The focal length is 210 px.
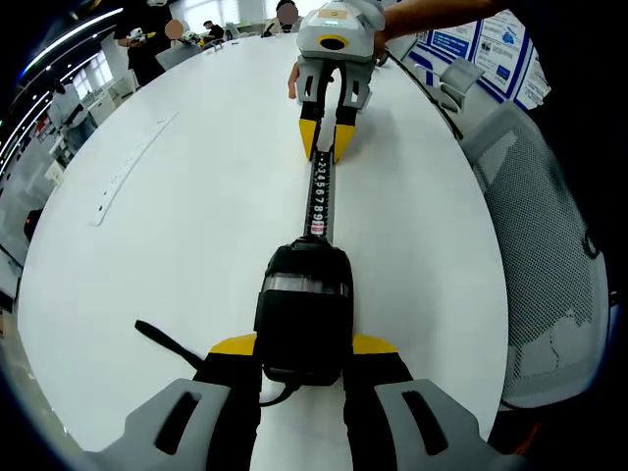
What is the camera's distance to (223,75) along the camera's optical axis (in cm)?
44.9

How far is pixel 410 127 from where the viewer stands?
29.6 centimetres

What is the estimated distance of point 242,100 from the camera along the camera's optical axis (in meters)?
0.33

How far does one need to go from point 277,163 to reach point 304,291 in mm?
198

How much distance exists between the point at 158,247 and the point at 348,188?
0.23 meters

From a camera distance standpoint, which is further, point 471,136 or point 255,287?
point 471,136

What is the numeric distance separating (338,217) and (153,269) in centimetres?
20.7

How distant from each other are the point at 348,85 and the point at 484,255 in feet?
0.85

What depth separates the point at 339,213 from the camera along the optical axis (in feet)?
0.68

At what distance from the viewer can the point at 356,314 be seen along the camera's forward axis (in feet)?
0.54

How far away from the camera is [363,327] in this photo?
160mm

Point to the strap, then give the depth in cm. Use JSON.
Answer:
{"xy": [161, 338], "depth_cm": 14.3}

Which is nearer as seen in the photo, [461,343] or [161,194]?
[461,343]

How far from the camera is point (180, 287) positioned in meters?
0.17

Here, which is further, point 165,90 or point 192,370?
point 165,90

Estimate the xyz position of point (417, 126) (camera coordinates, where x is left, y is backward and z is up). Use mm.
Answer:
(-198, -299, 207)

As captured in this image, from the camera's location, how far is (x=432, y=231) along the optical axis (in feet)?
0.66

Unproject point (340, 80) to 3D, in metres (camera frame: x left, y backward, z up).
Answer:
(-0.077, -0.386, 0.380)
